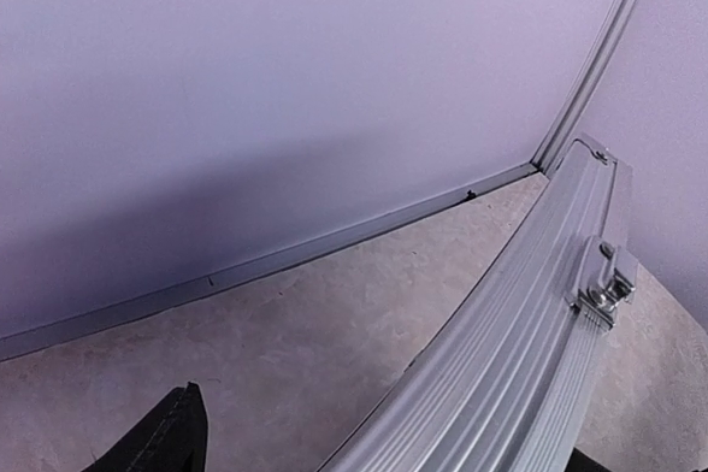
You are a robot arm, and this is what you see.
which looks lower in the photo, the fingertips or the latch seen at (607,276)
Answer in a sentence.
In the photo, the fingertips appear lower than the latch seen at (607,276).
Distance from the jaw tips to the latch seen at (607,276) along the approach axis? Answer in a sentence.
Moving straight along its axis, the tool tip reaches the level of the latch seen at (607,276) after 8 millimeters.
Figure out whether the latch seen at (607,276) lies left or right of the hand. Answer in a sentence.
In the photo, the latch seen at (607,276) is found to the right of the gripper.
